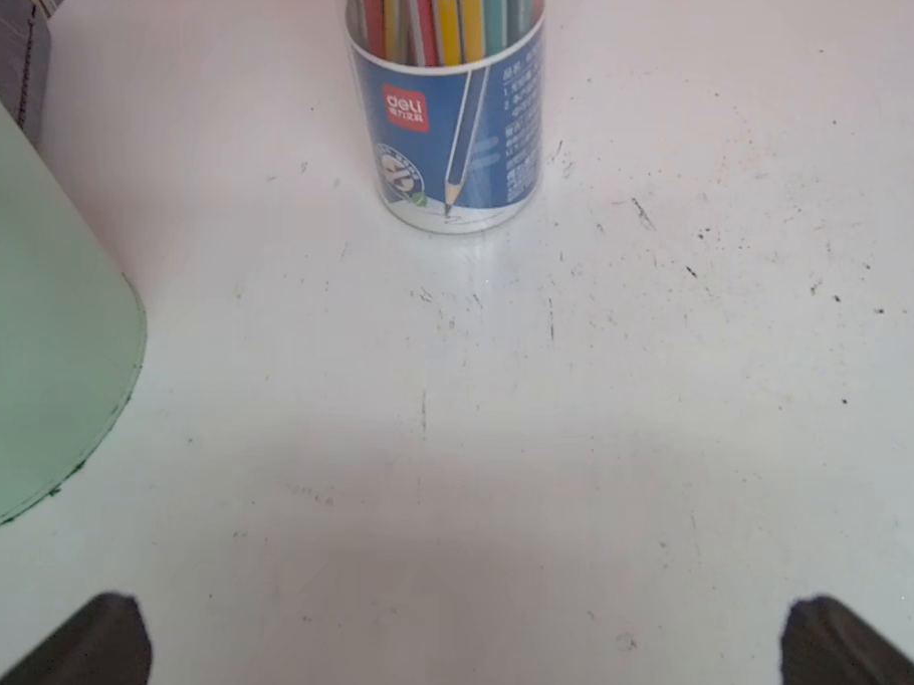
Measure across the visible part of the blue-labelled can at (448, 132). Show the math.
Physical span: about 5.7 cm
Edge pixels: (372, 143), (541, 120)
Span in the image = sqrt((541 - 372)^2 + (143 - 120)^2) = 171 px
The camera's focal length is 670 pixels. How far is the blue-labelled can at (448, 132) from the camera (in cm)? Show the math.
Depth = focal length * physical span / span in the image = 670 * 5.7 / 171 = 22.3 cm
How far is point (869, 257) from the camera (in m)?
0.231
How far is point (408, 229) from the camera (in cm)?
25.4
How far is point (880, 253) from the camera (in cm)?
23.2
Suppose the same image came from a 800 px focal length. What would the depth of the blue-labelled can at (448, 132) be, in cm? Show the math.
Depth = focal length * physical span / span in the image = 800 * 5.7 / 171 = 26.7 cm
